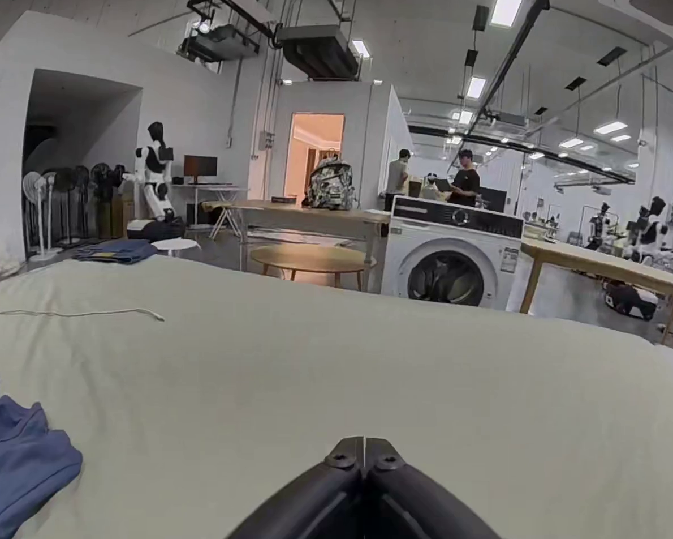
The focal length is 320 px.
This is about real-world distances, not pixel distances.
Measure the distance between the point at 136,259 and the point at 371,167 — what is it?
227.33 inches

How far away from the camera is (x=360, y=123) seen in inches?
237.64

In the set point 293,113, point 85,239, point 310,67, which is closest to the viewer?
point 85,239

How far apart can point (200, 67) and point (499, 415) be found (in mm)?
6785

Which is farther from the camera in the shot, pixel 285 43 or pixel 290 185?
pixel 290 185

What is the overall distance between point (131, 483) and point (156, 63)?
5.959 metres

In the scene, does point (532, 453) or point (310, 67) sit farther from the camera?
point (310, 67)

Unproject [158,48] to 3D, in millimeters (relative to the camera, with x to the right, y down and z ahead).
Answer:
(-2966, -3669, 4007)

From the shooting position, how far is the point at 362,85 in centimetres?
585.1

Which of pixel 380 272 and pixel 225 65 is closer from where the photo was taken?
pixel 380 272

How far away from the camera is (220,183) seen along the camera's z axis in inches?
239.46

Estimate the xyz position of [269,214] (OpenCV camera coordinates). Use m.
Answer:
(-0.362, -0.296, 1.703)

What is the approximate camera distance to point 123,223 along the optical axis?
4.236m

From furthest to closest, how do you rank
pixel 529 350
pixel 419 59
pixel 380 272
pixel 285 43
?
pixel 419 59
pixel 285 43
pixel 380 272
pixel 529 350

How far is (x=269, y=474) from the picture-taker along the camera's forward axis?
28.7 cm

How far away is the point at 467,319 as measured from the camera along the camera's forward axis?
0.773 metres

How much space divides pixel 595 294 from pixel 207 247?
5911mm

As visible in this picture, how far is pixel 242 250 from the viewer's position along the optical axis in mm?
1934

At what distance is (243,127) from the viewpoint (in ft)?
19.128

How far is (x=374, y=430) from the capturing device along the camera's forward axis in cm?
36.8

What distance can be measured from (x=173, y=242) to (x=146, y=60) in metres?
4.176

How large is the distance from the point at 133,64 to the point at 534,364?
5.790m

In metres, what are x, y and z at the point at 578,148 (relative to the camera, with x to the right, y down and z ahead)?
(5.998, -3.239, 6.244)
